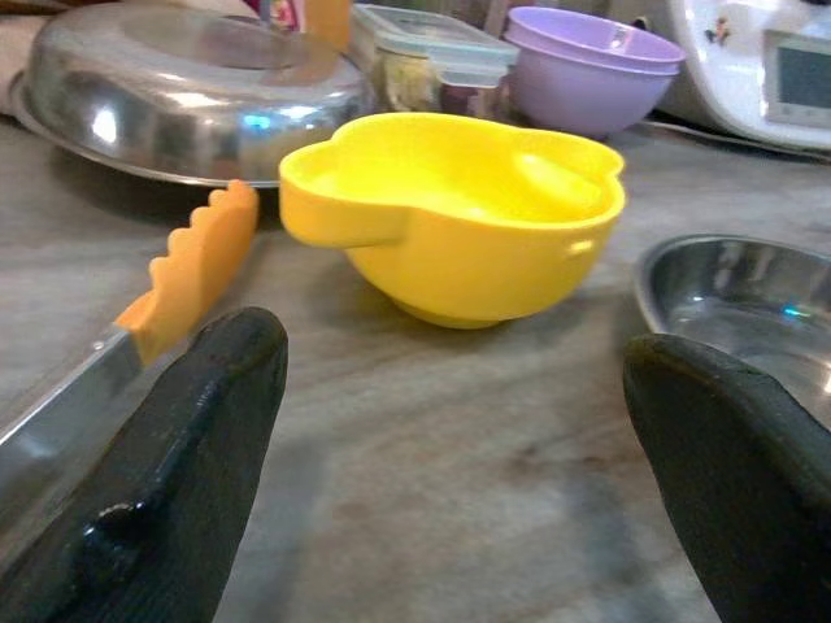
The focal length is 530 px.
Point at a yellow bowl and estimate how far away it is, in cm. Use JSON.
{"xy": [455, 214], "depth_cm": 15.2}
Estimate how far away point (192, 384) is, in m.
0.07
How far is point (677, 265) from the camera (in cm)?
20.1
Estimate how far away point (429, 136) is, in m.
0.23
